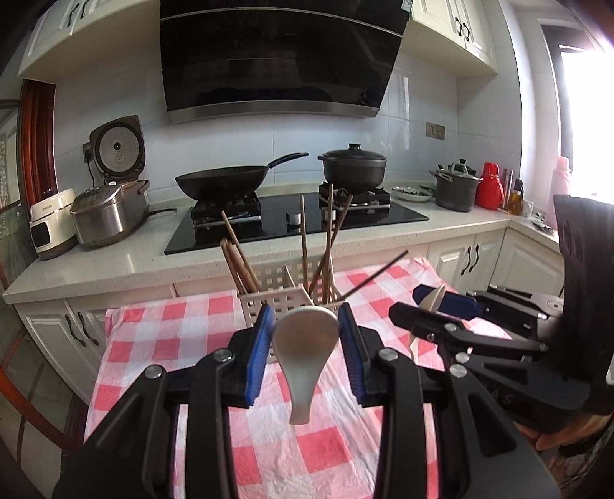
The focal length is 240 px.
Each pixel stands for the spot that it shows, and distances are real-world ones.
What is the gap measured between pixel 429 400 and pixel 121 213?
835 millimetres

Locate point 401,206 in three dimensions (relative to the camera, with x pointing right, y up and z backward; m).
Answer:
(0.364, 0.176, -0.839)

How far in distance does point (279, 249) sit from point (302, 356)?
1.361ft

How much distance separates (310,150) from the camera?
1.024m

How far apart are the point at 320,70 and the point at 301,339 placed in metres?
0.951

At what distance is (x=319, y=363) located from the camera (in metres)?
0.122

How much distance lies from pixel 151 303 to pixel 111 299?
12.6 centimetres

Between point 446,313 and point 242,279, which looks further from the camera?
point 242,279

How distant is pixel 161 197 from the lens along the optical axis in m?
0.899

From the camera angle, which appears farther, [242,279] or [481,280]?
[481,280]

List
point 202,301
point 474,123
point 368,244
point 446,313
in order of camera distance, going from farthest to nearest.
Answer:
point 474,123, point 368,244, point 202,301, point 446,313

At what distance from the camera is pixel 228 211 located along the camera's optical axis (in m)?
0.683

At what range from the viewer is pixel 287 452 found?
21.8 cm

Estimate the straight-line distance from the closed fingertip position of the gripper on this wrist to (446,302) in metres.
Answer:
0.111

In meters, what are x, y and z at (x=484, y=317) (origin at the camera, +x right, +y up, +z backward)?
(0.133, -0.048, -0.136)

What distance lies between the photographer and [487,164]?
0.874m

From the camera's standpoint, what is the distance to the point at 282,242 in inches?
21.92

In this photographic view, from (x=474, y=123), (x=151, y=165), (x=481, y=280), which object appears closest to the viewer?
(x=151, y=165)

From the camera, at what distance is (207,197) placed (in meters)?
0.645

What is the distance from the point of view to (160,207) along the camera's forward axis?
34.61 inches

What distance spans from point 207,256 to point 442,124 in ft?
4.947

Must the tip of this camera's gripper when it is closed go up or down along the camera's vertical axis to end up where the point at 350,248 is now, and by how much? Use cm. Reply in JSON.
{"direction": "up", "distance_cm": 4.6}

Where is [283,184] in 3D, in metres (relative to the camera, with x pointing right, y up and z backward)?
(-0.102, 0.314, -1.058)

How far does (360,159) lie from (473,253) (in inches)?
24.08

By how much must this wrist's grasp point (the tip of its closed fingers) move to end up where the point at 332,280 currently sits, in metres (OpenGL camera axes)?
(0.042, -0.010, -0.246)

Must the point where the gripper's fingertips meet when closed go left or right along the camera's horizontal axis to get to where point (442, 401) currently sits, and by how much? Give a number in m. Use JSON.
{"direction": "right", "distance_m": 0.048}

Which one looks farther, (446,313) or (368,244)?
(368,244)
